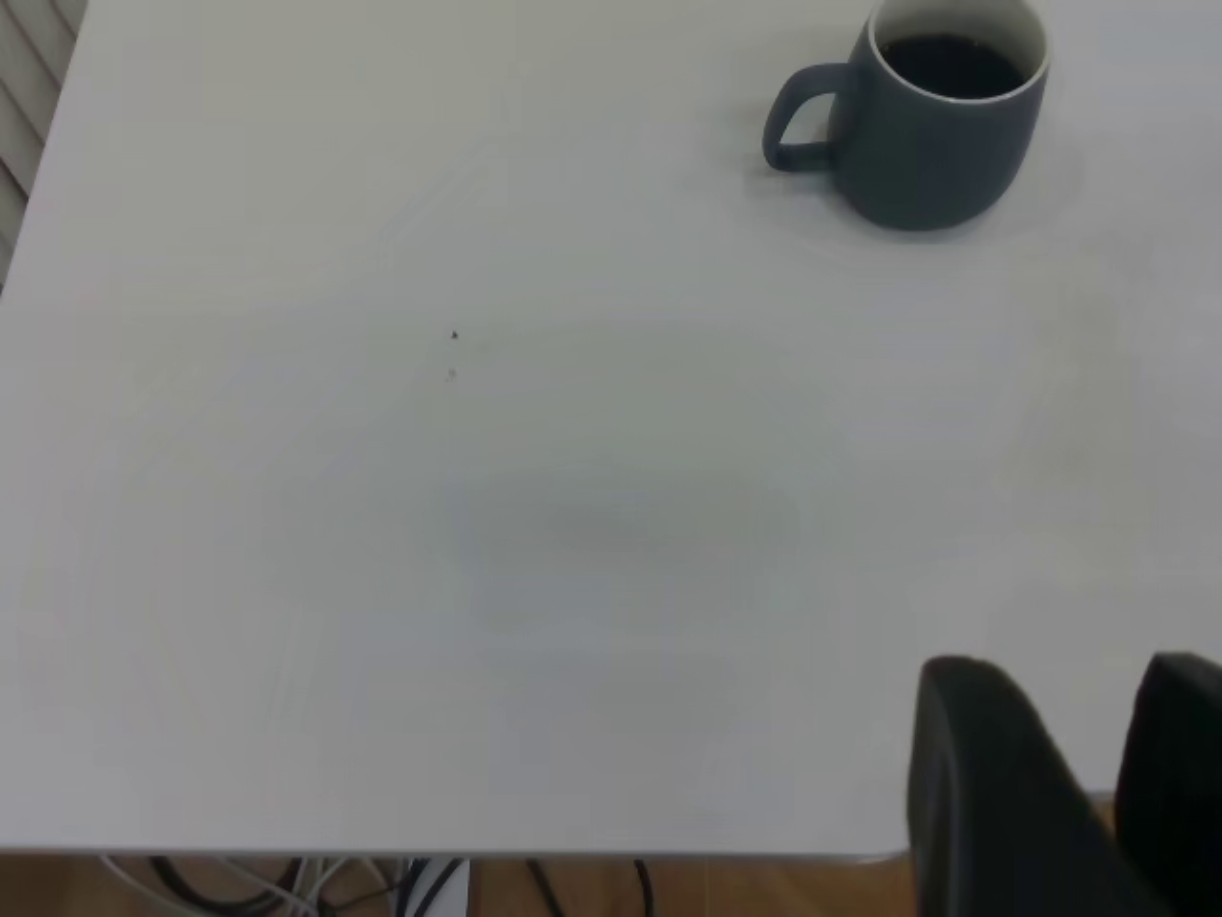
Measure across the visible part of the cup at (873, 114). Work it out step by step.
Actual size: about 11.6 cm
Endpoints: (770, 114), (1035, 114)
Size in pixels = 1035 - 770 = 265 px
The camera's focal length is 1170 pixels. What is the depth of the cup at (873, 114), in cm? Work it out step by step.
Distance = focal length * actual size / size in pixels = 1170 * 11.6 / 265 = 51.2 cm
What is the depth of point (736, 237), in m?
0.572
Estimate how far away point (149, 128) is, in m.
0.603
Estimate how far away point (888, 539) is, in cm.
50.0
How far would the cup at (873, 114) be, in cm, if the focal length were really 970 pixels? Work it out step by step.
Distance = focal length * actual size / size in pixels = 970 * 11.6 / 265 = 42.5 cm
